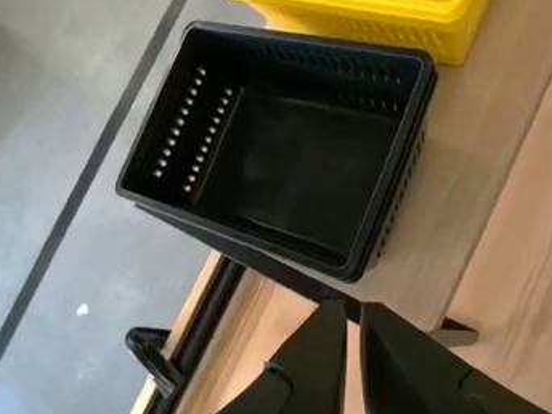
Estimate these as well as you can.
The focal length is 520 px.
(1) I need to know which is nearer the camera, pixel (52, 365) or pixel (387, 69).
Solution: pixel (387, 69)
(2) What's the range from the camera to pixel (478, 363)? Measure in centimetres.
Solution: roughly 38.2 centimeters
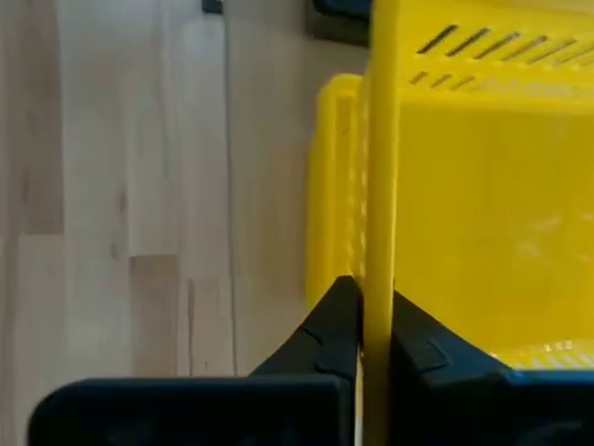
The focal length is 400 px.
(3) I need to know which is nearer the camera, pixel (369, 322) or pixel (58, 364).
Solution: pixel (369, 322)
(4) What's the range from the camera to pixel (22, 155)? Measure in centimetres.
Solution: roughly 30.3 centimeters
